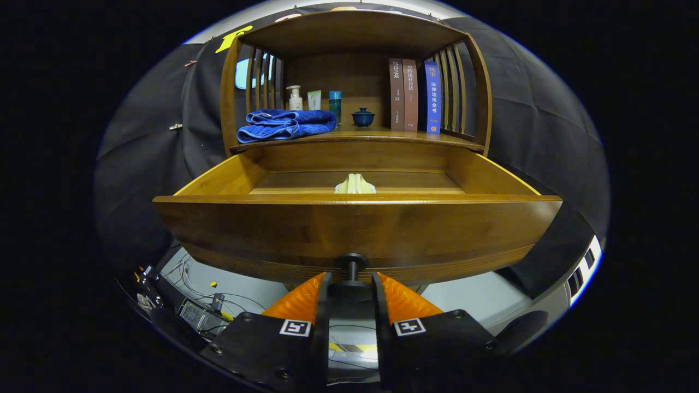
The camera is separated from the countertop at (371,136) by 296 mm.
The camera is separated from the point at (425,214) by 125 mm.
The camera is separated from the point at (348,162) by 419 mm.
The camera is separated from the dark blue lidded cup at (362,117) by 467 mm.
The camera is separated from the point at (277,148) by 402 mm.
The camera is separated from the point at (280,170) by 438 mm.
